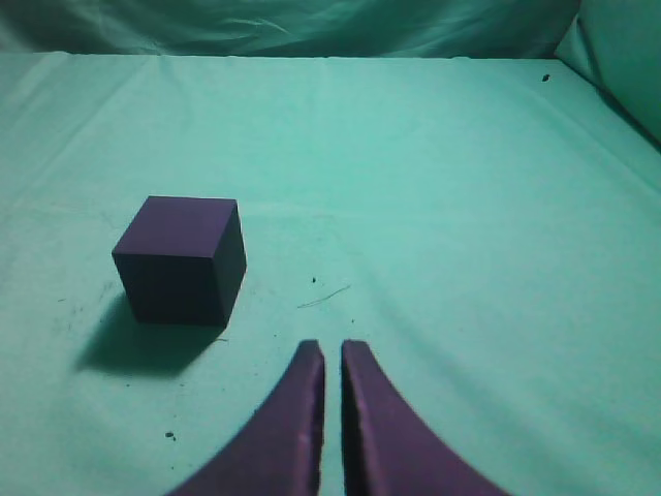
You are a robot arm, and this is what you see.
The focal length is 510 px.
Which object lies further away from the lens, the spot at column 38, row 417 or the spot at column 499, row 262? That's the spot at column 499, row 262.
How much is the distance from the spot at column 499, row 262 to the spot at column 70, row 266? Close to 0.277 m.
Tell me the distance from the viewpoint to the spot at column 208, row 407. Depth: 0.247 m.
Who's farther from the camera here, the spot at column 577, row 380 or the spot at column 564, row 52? The spot at column 564, row 52 is deeper.
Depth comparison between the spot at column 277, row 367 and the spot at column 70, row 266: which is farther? The spot at column 70, row 266 is further.
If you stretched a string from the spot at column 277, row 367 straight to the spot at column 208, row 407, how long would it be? Approximately 0.039 m.
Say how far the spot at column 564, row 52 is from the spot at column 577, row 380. roughly 0.481 m
